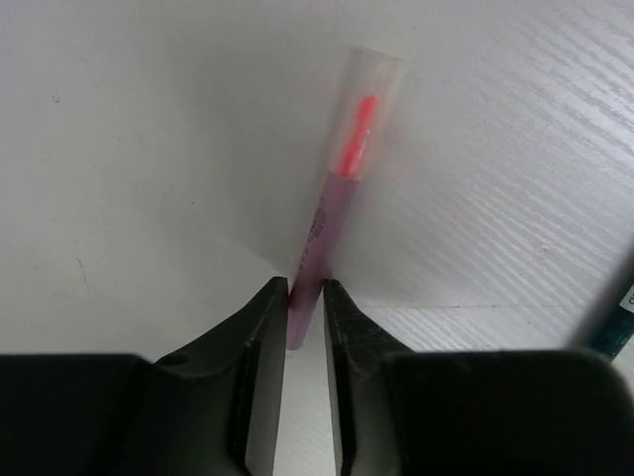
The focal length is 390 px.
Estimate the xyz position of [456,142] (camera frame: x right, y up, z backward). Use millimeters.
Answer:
(44, 33, -125)

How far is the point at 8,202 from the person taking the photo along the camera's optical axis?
190 mm

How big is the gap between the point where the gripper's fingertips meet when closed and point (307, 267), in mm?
7

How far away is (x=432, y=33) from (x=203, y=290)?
5.26 inches

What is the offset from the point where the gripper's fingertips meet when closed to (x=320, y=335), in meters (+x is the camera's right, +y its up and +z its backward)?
(0.006, -0.023, -0.015)

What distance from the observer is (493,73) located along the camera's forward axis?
115 millimetres

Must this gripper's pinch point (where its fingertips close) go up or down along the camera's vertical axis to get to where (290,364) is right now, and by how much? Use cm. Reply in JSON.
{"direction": "down", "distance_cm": 3.8}

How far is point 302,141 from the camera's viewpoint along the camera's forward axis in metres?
0.138

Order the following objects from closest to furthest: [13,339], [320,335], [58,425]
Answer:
[58,425] → [320,335] → [13,339]

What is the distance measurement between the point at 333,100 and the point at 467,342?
102 millimetres

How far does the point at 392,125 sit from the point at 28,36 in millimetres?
150

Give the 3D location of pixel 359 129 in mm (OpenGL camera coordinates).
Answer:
(13, 39, -131)

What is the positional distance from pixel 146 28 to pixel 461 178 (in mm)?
125

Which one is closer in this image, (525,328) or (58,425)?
(58,425)

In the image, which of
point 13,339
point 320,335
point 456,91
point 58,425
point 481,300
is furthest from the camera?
point 13,339

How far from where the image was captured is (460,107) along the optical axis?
0.396 ft

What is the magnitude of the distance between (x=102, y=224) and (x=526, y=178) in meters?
0.175

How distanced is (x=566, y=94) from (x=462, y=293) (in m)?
0.071

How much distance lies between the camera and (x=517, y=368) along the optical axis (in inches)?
1.30

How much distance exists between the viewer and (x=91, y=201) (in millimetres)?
174

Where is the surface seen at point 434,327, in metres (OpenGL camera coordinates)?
(0.044, -0.032, -0.149)

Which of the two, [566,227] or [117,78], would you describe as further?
[117,78]

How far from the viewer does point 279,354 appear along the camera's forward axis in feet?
0.408

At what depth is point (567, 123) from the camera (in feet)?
0.375

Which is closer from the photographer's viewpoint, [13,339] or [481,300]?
[481,300]

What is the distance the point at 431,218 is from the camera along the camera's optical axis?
0.135 meters

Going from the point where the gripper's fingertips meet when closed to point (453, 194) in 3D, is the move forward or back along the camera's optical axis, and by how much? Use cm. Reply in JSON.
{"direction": "back", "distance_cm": 1.9}
